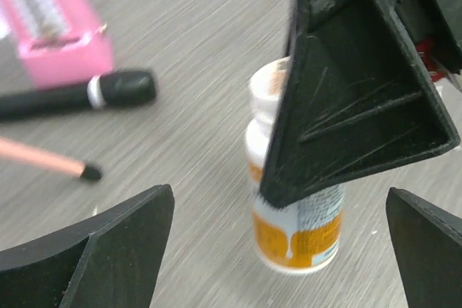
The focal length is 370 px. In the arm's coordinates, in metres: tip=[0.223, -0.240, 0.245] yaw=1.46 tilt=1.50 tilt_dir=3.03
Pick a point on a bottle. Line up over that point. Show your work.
Bottle: at (297, 230)
Where the gripper would land: (277, 203)
Gap right in the picture: about 0.009 m
Gap up in the picture: about 0.001 m
Picture right, in the arm's axes = (cos(yaw), sin(yaw)) = (cos(1.46), sin(1.46)) = (0.111, 0.994)
Picture up, in the arm's axes = (-sin(yaw), cos(yaw)) = (-0.994, 0.111)
Move = gap right * picture right + gap up * picture up = 0.009 * (0.111, 0.994) + 0.001 * (-0.994, 0.111) = (0.000, 0.009) m
Target = tip + move = (0.223, -0.240) + (0.000, 0.009) = (0.223, -0.231) m
Length of the move = sqrt(0.000^2 + 0.009^2) = 0.009 m
Lined up to begin with (within 0.02 m)? 0.009 < 0.02, so yes
